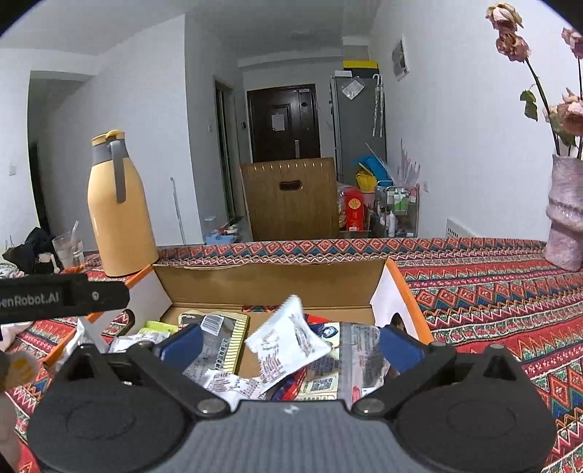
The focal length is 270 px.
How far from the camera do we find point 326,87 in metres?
3.792

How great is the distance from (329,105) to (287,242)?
168.84 inches

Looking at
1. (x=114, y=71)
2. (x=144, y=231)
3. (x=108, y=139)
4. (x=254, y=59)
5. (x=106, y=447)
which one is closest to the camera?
(x=106, y=447)

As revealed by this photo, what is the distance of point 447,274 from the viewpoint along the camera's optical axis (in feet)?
1.319

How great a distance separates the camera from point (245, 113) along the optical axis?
404.7cm

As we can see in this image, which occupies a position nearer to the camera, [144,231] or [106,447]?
[106,447]

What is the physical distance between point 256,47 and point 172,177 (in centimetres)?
257.1

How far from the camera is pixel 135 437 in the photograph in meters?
0.039

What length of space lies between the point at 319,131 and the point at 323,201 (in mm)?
3687

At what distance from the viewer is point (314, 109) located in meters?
4.033

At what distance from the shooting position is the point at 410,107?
1666 mm

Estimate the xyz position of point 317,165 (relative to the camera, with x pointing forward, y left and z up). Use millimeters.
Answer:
(1073, -104, 404)

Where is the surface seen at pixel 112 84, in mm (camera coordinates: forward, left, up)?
(2045, 2043, 2021)

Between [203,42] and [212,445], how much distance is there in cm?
361.7

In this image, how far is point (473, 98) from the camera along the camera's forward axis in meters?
0.817

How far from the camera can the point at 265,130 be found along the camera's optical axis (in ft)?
13.981

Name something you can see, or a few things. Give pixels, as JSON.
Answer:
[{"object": "pink vase", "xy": [565, 226]}, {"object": "white packet", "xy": [288, 340]}]
